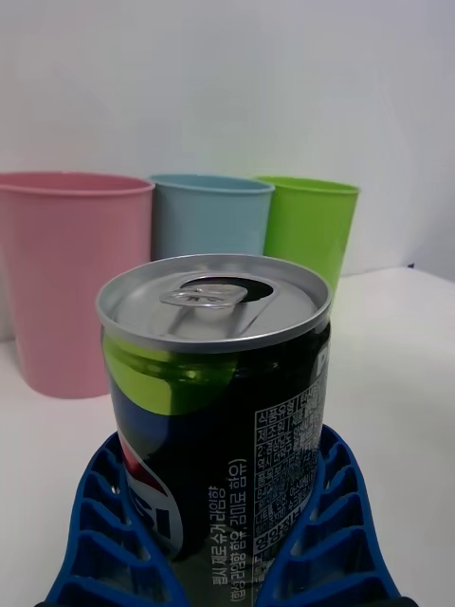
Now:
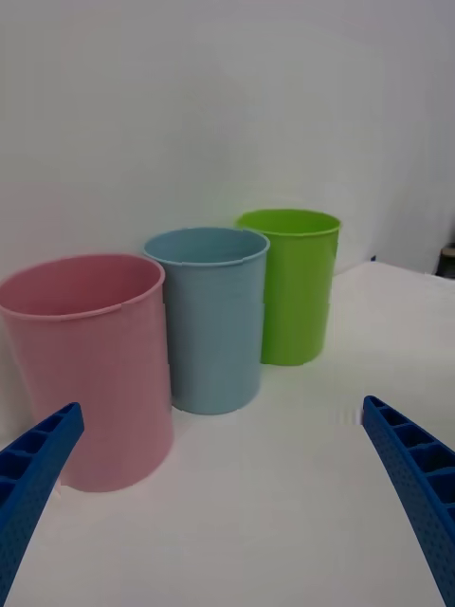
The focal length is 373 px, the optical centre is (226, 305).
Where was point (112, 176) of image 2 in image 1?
[132, 103]
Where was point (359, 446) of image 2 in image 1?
[336, 411]
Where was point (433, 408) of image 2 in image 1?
[432, 395]
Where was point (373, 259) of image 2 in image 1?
[410, 266]
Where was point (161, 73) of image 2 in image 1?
[195, 9]
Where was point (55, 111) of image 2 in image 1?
[83, 23]
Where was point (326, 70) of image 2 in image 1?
[375, 44]
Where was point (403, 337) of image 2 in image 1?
[420, 332]
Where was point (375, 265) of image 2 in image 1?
[412, 271]
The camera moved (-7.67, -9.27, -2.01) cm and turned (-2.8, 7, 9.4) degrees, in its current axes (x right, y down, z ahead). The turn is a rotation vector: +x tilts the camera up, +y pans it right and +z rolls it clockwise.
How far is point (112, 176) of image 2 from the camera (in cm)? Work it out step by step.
Same point in image 1: (132, 103)
Lens distortion: small
Without the rotation = (132, 103) rotated by (2.8, -7, -9.4) degrees = (42, 92)
Disparity in y = 92 − 176 = -84 px
Pixels from centre = 92 − 305 = -213 px
Depth = (focal length × move down − pixels from centre × move ahead) / disparity = (373 × (-9.27) − (-213) × (-2.01)) / (-84) = (-3457.71 − 428.13) / (-84) = -3885.84 / (-84) = 46.3 cm
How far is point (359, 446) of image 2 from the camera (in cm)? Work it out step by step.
Same point in image 1: (336, 411)
Lens distortion: small
Without the rotation = (336, 411) rotated by (2.8, -7, -9.4) degrees = (301, 374)
Disparity in y = 374 − 446 = -72 px
Pixels from centre = 374 − 305 = 69 px
Depth = (focal length × move down − pixels from centre × move ahead) / disparity = (373 × (-9.27) − 69 × (-2.01)) / (-72) = (-3457.71 − (-138.69)) / (-72) = -3319.02 / (-72) = 46.1 cm
